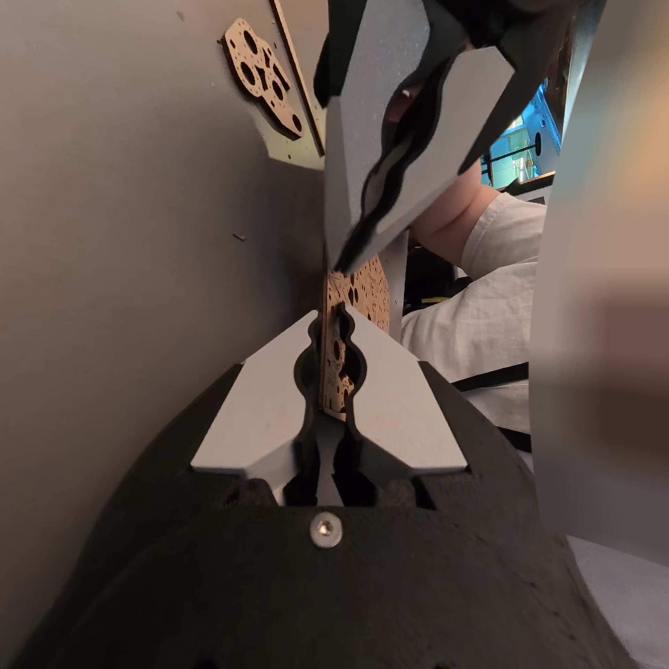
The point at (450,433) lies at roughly 7.2 cm from the camera.
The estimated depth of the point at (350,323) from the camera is 11.8 cm.
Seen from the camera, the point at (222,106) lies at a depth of 13.4 cm.
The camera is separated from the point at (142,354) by 9.2 cm.
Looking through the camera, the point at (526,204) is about 34.7 cm away.
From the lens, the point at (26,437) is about 6.8 cm away.
